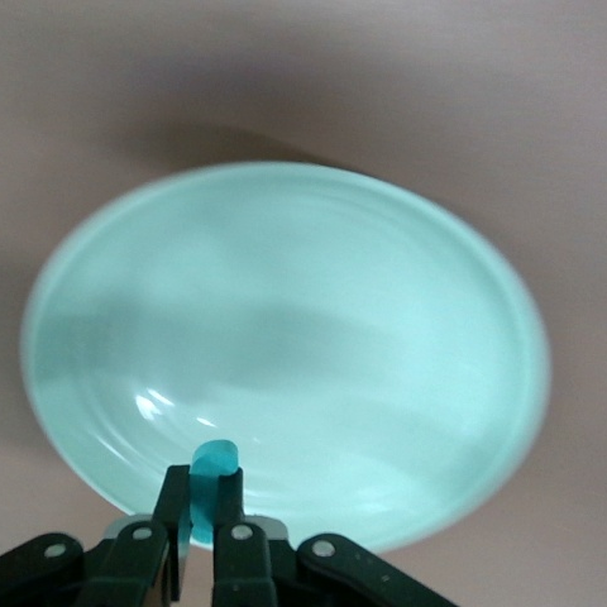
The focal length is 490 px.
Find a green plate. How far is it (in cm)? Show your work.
Pixel: (355, 316)
Endpoints: (26, 308), (548, 393)
Apparent span = sqrt((548 - 26)**2 + (393 - 308)**2) = 529 px
Physical span ~ 21.7 cm
Depth = focal length * physical span / apparent span = 490 * 21.7 / 529 = 20.1 cm
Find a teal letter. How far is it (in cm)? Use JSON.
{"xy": [213, 462], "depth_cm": 14.9}
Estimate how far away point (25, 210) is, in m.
0.187
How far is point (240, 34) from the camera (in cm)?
14.9
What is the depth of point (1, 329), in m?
0.220
